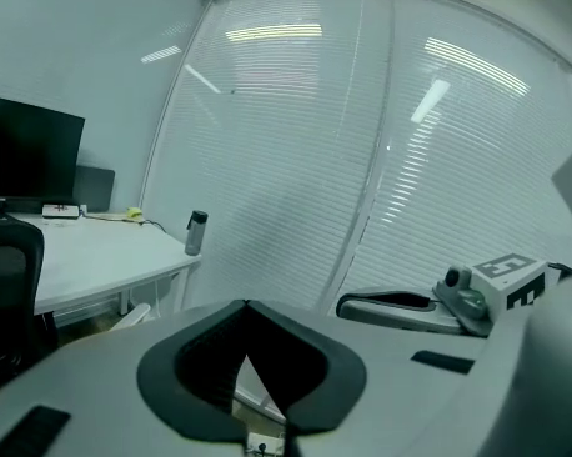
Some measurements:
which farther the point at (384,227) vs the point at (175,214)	The point at (175,214).
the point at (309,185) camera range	28 inches.
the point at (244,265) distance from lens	32 inches.
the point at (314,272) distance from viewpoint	29 inches.
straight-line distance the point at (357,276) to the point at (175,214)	37 inches.
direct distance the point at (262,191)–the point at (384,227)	19 inches.
